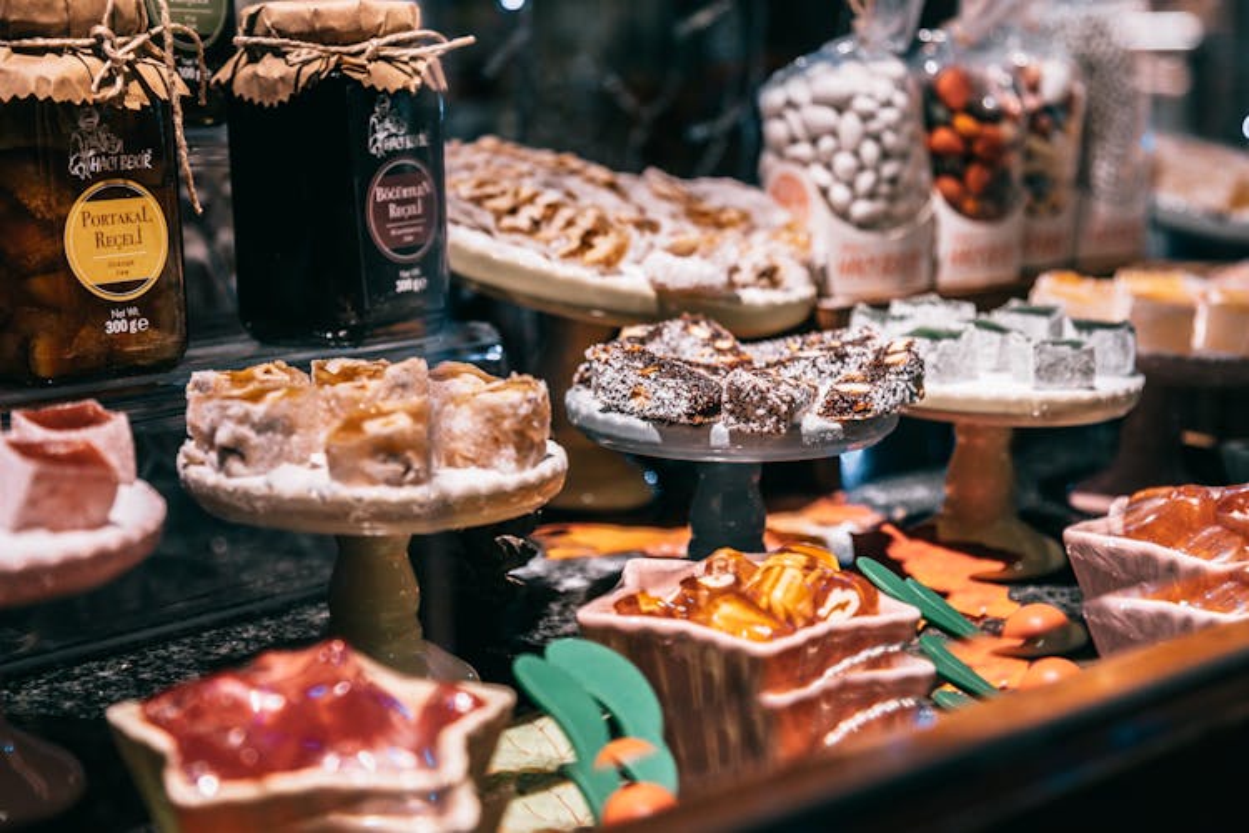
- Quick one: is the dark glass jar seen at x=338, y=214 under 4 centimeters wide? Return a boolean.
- false
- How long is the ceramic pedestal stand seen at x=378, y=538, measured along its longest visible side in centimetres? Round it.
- ~13 centimeters
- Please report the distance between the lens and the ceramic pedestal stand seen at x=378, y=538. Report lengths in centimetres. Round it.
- ~92 centimeters
